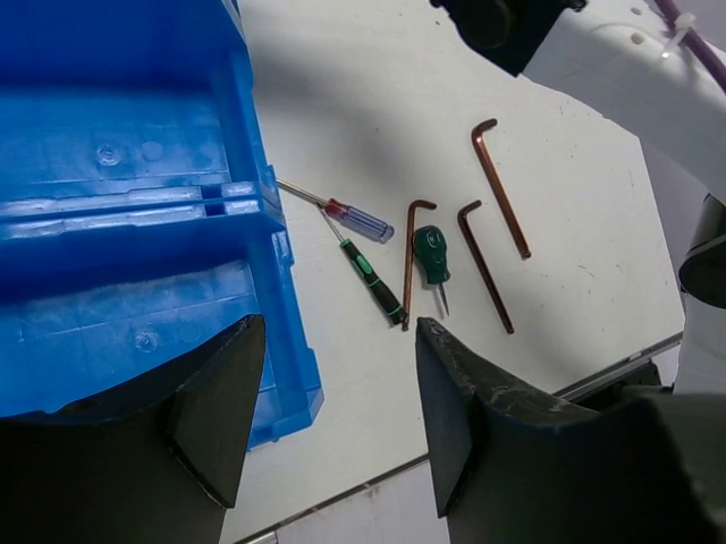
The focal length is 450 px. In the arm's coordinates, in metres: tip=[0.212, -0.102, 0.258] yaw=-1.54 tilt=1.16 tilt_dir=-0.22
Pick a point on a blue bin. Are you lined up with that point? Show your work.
Blue bin: at (144, 235)
Where the gripper would land if it went straight down: (199, 350)
Error right in the picture: about -0.054 m
Error up in the picture: about 0.067 m
Picture right, in the arm's axes = (cos(yaw), sin(yaw)) = (cos(-1.54), sin(-1.54)) = (0.031, -1.000)
Picture up, in the arm's axes = (-sin(yaw), cos(yaw)) = (1.000, 0.031)
Move = error right * picture right + error up * picture up = -0.054 * (0.031, -1.000) + 0.067 * (1.000, 0.031) = (0.065, 0.056) m
Target = tip + move = (0.212, -0.102) + (0.065, 0.056) = (0.277, -0.046) m
Distance to move = sqrt(0.065^2 + 0.056^2) = 0.086 m
Lined up (within 0.02 m)? 0.086 >= 0.02, so no
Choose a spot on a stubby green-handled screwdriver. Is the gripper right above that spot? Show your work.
Stubby green-handled screwdriver: at (429, 243)
Where the gripper would land if it went straight down: (199, 350)
Error right in the picture: about 0.212 m
Error up in the picture: about 0.114 m
Picture right, in the arm's axes = (cos(yaw), sin(yaw)) = (cos(-1.54), sin(-1.54)) = (0.031, -1.000)
Picture up, in the arm's axes = (-sin(yaw), cos(yaw)) = (1.000, 0.031)
Move = error right * picture right + error up * picture up = 0.212 * (0.031, -1.000) + 0.114 * (1.000, 0.031) = (0.121, -0.208) m
Target = tip + move = (0.212, -0.102) + (0.121, -0.208) = (0.333, -0.310) m
Distance to move = sqrt(0.121^2 + (-0.208)^2) = 0.241 m
Lined up (within 0.02 m)? 0.241 >= 0.02, so no
